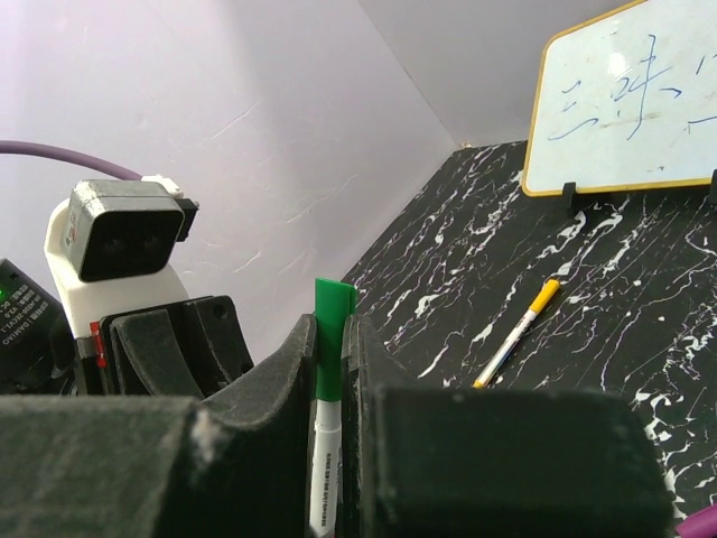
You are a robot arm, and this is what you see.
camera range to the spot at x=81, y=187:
182mm
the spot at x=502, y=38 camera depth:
647mm
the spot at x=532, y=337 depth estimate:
433mm
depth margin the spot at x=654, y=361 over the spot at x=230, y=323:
121mm
